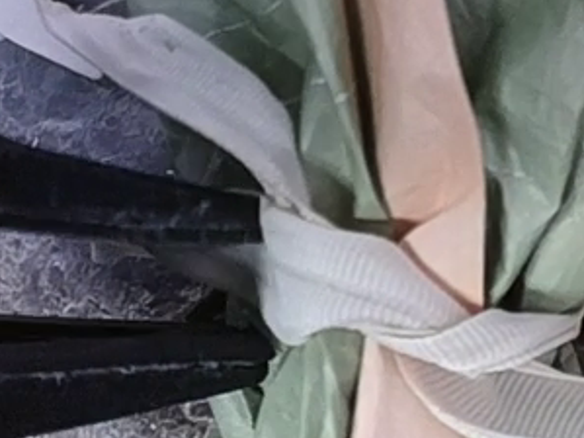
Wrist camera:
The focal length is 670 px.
* **camera depth of the spot at pixel x=565, y=192:** 6.2 centimetres
* **viewer distance to the spot at pixel x=344, y=188:** 7.2 centimetres
* **depth to the spot at pixel x=348, y=214:** 7.3 centimetres
* **the spot at pixel x=284, y=180 distance to camera:** 7.5 centimetres
* **camera-to-spot at pixel x=500, y=204 distance:** 6.4 centimetres
* **distance the spot at pixel x=348, y=214 to the spot at pixel x=249, y=163:** 1.5 centimetres
* **farther one between the spot at pixel x=249, y=163 and the spot at pixel x=133, y=112:** the spot at pixel x=133, y=112
* **real distance the spot at pixel x=500, y=204 to the spot at pixel x=344, y=188:** 1.7 centimetres
